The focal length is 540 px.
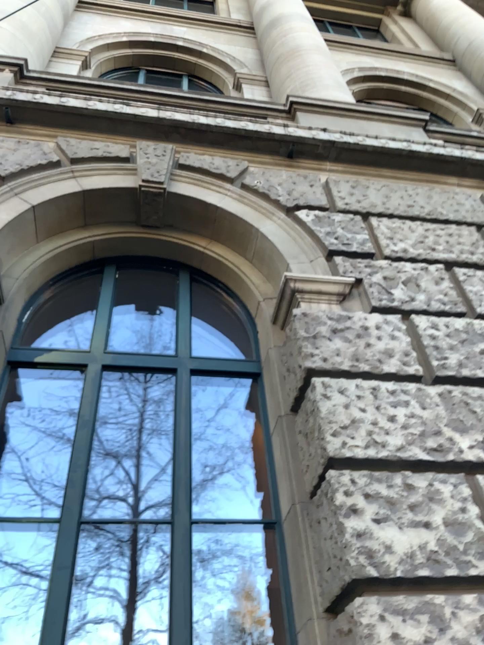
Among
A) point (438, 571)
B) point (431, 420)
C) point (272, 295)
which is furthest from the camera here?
point (272, 295)

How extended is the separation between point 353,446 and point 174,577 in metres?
1.03

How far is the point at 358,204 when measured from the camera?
13.0ft

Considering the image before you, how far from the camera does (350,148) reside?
443 cm

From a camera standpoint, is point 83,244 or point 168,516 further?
point 83,244

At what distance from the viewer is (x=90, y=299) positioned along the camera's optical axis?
4.08 metres

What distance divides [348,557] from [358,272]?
1.78 m

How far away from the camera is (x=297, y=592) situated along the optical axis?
249 cm

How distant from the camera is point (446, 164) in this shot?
4547 mm

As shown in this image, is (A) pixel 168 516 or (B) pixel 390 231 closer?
(A) pixel 168 516

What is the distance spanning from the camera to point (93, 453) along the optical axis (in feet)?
9.61

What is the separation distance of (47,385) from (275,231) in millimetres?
2356

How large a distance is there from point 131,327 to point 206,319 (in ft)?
2.35

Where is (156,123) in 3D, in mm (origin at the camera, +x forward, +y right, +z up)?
(4160, -650, 1481)

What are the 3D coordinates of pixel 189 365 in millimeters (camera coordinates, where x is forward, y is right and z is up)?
(3393, -325, -308)

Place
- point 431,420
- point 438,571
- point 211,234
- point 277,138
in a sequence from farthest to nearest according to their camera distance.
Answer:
1. point 277,138
2. point 211,234
3. point 431,420
4. point 438,571

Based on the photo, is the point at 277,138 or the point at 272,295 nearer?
the point at 272,295

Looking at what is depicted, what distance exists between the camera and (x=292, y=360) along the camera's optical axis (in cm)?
309

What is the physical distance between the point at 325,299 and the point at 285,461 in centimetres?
97

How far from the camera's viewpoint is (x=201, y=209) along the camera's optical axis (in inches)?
153

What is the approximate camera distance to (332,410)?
253 centimetres

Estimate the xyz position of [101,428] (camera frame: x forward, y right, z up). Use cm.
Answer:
(307, -79, -64)

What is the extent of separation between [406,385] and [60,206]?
2.46 metres
